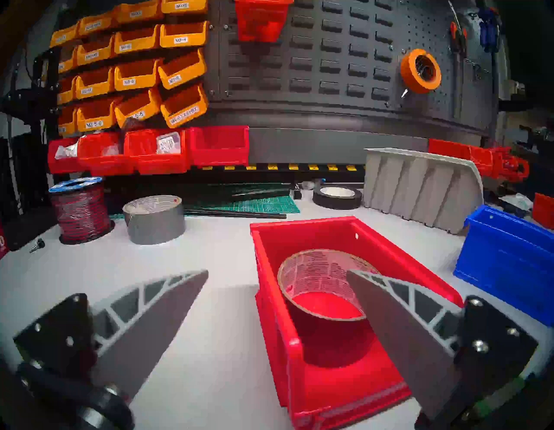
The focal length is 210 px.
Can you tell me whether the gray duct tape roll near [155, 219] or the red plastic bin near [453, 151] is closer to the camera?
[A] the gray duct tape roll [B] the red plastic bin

[A]

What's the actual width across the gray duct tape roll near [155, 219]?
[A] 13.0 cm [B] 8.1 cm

[B]

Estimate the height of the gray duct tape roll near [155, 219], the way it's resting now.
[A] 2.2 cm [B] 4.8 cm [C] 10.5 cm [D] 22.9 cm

[B]

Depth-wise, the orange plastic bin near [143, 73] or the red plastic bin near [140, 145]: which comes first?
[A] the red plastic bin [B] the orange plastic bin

[A]

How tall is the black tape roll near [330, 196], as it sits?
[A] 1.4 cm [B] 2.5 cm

[B]

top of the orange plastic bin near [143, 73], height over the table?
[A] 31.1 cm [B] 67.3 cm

[A]

